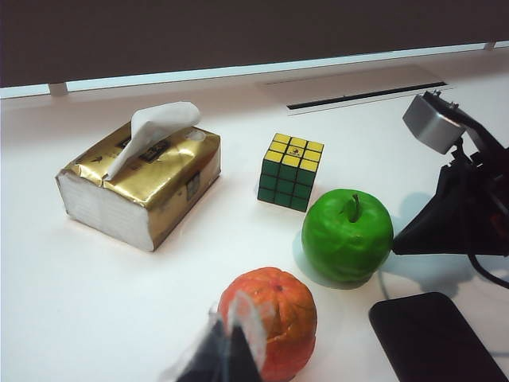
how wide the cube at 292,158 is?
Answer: Around 55 millimetres.
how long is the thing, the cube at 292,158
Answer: Around 78 millimetres.
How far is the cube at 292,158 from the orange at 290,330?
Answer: Around 194 millimetres.
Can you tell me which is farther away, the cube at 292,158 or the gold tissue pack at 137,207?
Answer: The cube.
